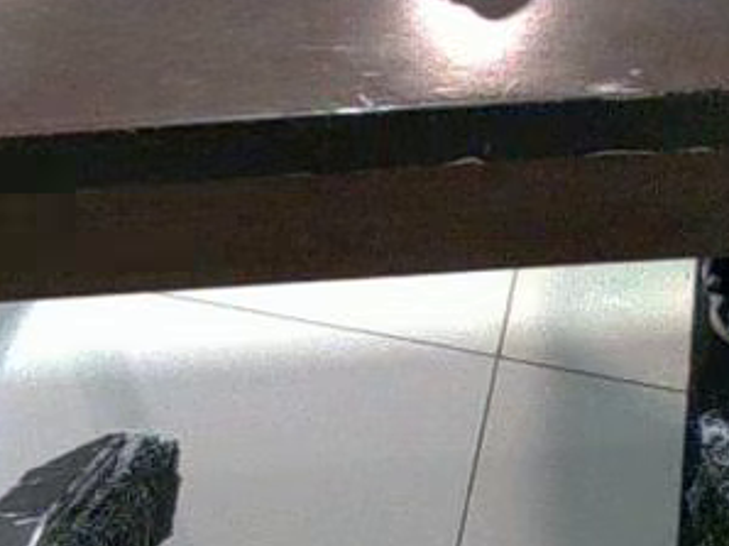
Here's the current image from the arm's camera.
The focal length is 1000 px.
From the viewpoint of this photo, the spot at (284, 72) is 227 mm away.
Between the spot at (554, 194) and the spot at (492, 515), the greater distance from the camera belongs to the spot at (492, 515).
The distance of the spot at (59, 108) from the spot at (492, 515) is about 790 mm.
The spot at (250, 123) and the spot at (292, 67) are 20 mm apart.
The camera is separated from the spot at (59, 108) by 222 mm.
Straight-line distance, the spot at (554, 194) to the spot at (284, 72): 67 mm.
The spot at (284, 177) appears at a camera distance of 224 mm.
